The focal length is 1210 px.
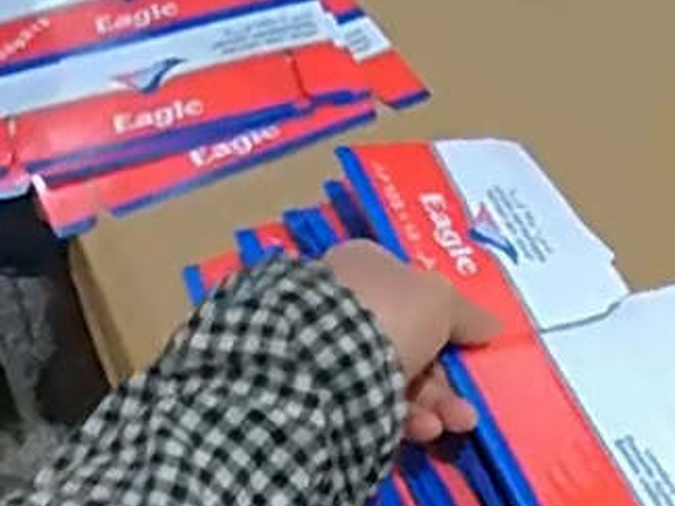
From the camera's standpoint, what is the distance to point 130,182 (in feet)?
2.325

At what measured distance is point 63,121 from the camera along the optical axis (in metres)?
0.736

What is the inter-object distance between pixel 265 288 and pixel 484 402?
13.4cm

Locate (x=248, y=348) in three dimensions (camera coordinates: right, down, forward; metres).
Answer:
(-0.029, 0.031, 0.394)

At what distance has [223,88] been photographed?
744mm

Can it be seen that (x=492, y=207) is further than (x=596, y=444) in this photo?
Yes

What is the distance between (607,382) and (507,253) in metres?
0.075

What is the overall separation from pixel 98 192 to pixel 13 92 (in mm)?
105

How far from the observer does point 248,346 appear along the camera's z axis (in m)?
0.394

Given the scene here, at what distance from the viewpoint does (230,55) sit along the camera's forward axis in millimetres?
757

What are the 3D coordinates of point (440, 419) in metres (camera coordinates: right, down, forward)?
(0.040, 0.065, 0.475)

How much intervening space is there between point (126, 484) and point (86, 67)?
1.527 feet

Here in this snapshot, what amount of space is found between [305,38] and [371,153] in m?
0.211

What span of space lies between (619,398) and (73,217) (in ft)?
1.093

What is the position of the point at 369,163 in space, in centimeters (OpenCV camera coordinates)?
(1.5, -4.2, 56.5)

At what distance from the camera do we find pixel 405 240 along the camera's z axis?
0.541 meters

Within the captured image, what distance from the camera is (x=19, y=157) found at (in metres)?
0.711

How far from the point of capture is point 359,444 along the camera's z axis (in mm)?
403

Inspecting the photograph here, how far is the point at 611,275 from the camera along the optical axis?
568 mm
